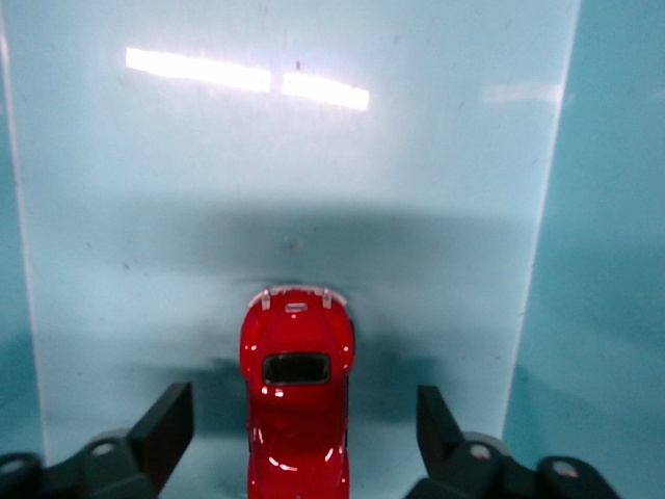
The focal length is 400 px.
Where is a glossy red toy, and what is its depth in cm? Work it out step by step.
Position in the image: (296, 337)
Opposite edges: (247, 391), (347, 391)
Apparent size = 347 - 247 = 100 px
Real size: about 3.7 cm
Distance = focal length * real size / apparent size = 400 * 3.7 / 100 = 14.8 cm
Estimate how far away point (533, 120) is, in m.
0.167
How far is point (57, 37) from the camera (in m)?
0.144
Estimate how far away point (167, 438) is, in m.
0.128
